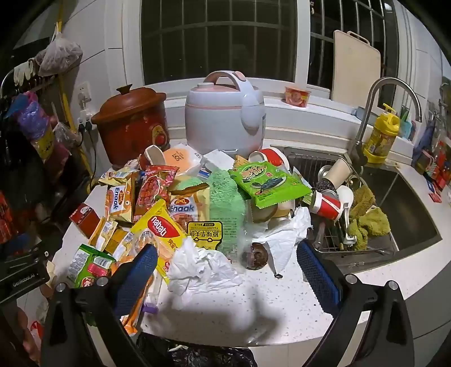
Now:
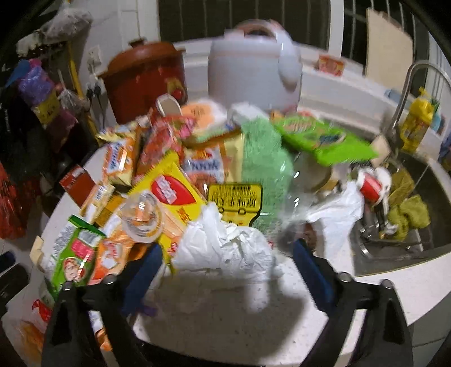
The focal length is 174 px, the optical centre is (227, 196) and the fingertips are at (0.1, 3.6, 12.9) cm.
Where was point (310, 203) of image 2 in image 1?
[264, 230]
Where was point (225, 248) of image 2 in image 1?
[198, 264]
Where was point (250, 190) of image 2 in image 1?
[214, 225]
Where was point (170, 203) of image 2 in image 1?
[163, 236]
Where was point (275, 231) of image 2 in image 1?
[233, 252]
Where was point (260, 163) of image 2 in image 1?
[221, 206]
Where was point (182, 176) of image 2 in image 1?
[169, 217]
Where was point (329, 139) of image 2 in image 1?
[272, 182]
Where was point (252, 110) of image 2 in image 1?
[220, 157]
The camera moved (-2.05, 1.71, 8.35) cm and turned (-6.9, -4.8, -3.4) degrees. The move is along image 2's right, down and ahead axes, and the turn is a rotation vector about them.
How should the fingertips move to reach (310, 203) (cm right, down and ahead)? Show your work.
In image 1: (264, 230)
Lens distortion: too large to triangulate
Depth by eye ≈ 19.2 cm
Right of the camera ≈ 10.1 cm
Down from the camera ≈ 0.9 cm
Offset = (right, down, depth) - fingertips = (10.1, 0.9, 19.2) - (0.1, 3.6, 12.9) = (10.0, -2.7, 6.3) cm
Is that point where the fingertips would close? no
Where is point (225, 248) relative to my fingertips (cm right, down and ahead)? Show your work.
In image 1: (198, 264)
Lens distortion: too large to triangulate
Depth by eye ≈ 12.7 cm
Right of the camera ≈ -0.2 cm
Down from the camera ≈ 4.0 cm
Offset = (right, down, depth) - fingertips = (-0.2, 4.0, 12.7) - (0.1, 3.6, 12.9) = (-0.3, 0.4, -0.2) cm
Is that point where the fingertips would close? yes
